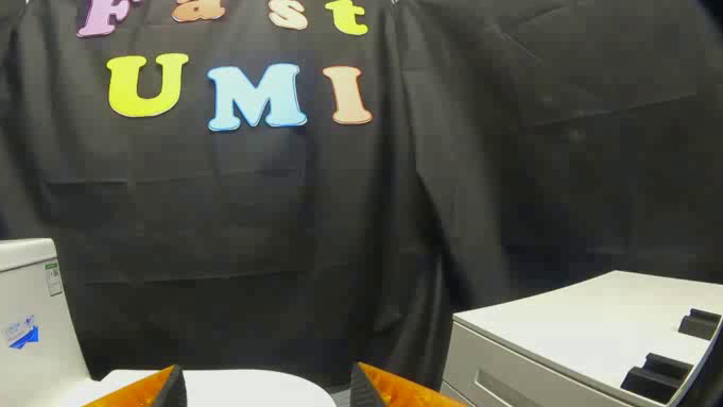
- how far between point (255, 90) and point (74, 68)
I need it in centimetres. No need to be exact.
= 74
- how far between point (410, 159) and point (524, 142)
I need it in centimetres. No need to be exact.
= 46
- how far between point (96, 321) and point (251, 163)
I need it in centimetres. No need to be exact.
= 81
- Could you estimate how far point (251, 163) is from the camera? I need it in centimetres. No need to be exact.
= 112
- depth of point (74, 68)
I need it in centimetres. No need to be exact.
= 89
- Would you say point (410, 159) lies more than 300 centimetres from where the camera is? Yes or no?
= no
